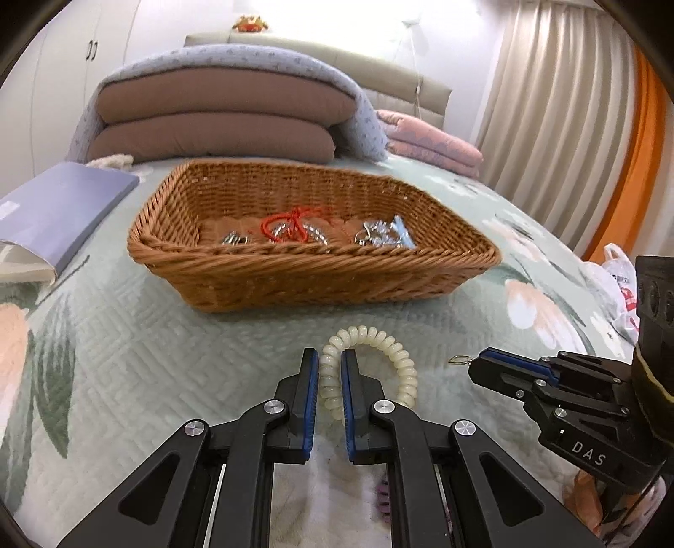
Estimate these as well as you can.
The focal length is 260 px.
<question>depth from camera for the surface at x=357, y=253
Tell me briefly.</question>
<answer>About 0.140 meters from the camera.</answer>
<question>Depth to the surface at x=190, y=369, please. Tell me briefly.</question>
<answer>0.130 meters or so.</answer>
<question>How far does the camera sit from the surface at x=236, y=381? Answer in a sentence.</question>
<answer>The surface at x=236, y=381 sits about 0.132 meters away.</answer>
<question>The surface at x=443, y=105 — depth? Answer in a sentence.</question>
<answer>It's about 1.496 meters away.</answer>
<question>I want to know how far the surface at x=503, y=476 is from the camera. Answer in a sentence.</question>
<answer>It's 0.044 meters away.</answer>
<question>Can you tell me which is farther away, the surface at x=318, y=147 or the surface at x=171, y=213? Tell me briefly.</question>
<answer>the surface at x=318, y=147</answer>
<question>Next, the distance between the surface at x=318, y=147 and the surface at x=503, y=476. Answer in a sentence.</question>
<answer>I get 0.637 meters.</answer>
